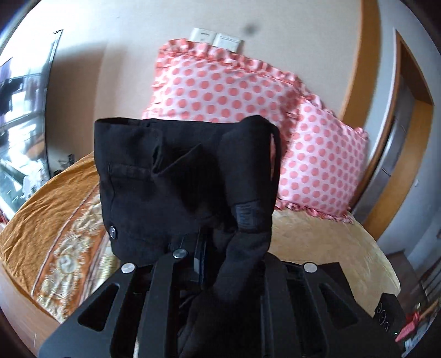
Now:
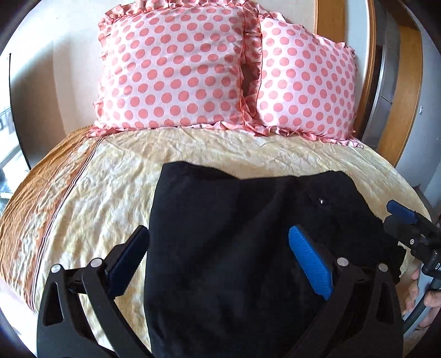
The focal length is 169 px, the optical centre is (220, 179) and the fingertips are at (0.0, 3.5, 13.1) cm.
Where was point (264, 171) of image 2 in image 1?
[278, 243]
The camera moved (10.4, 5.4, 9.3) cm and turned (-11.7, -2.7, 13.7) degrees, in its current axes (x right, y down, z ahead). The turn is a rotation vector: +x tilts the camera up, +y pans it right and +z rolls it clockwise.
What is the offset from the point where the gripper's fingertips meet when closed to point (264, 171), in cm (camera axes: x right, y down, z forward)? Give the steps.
In image 1: (278, 243)
Lens distortion: too large to triangulate
Depth by eye ≈ 30.3 cm
Right of the camera ≈ 8.1 cm
Down from the camera ≈ -1.6 cm
Offset = (right, down, depth) − fingertips = (8.1, -1.6, 30.3) − (0.0, 3.5, 13.1) = (8.1, -5.1, 17.2) cm
Is that point where the fingertips would close? no
